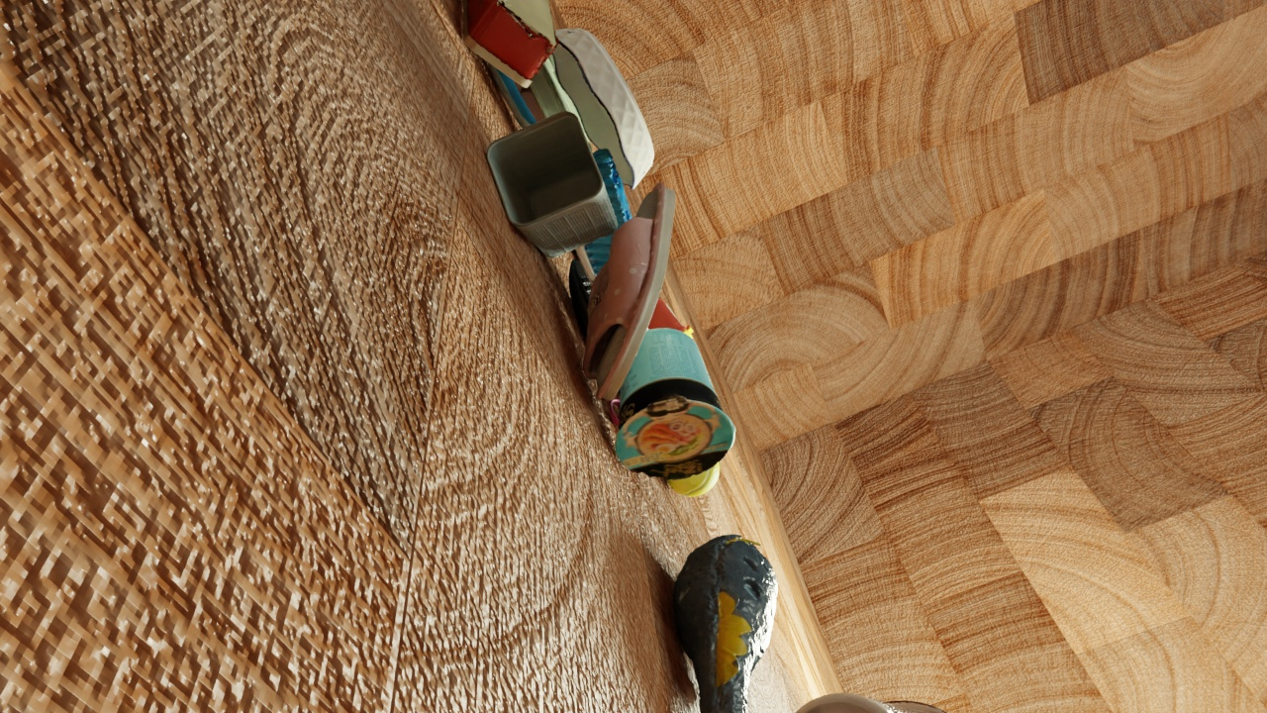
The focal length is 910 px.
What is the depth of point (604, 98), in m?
1.060
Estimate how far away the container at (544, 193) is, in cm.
85.3
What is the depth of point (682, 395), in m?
0.817
